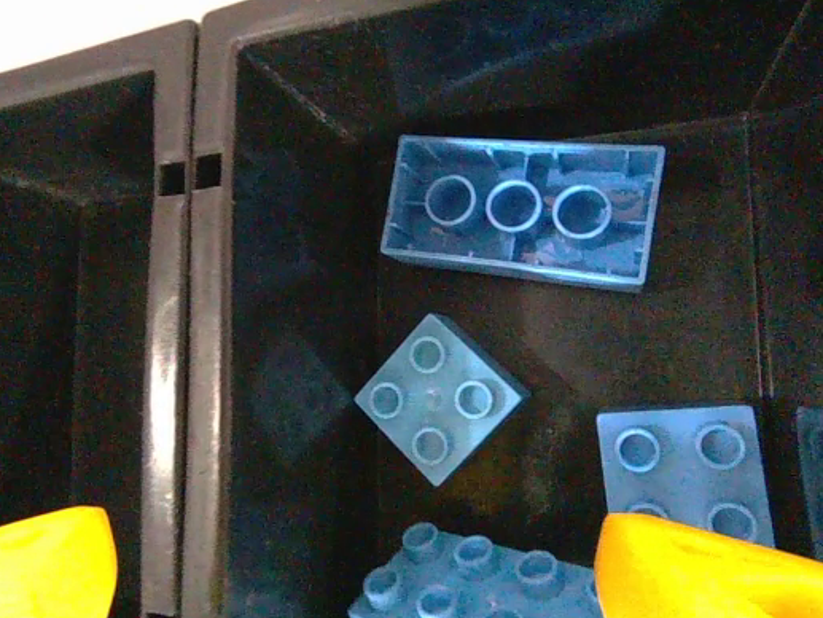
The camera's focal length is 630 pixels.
**To line the hand up with the long blue lego near 459,607, how far left or right, and how far up or down (meters)? Return JSON. Count left and down as positive.**
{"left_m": -0.023, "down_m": 0.049}

**In the left-right direction, how far is the blue brick near 686,465 from the fingers (meters)? Return JSON. Count left as positive.**
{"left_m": -0.072}

**lateral/vertical alignment correction for the adjoining black bin near 696,35
[meters] Return JSON. Positive means left and down.**
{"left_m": -0.065, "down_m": -0.069}

**Determine the axial distance between the fingertips and the adjoining black bin near 696,35. [meters] Return JSON.**
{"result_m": 0.060}

**Along the gripper's pointing direction, how far is the fingertip plane from the blue brick near 686,465 (meters)? Return JSON.**
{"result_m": 0.039}

**How far is the long blue lego near 459,607 beyond where the jaws currently end, along the gripper axis (meters)? Return JSON.**
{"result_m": 0.029}

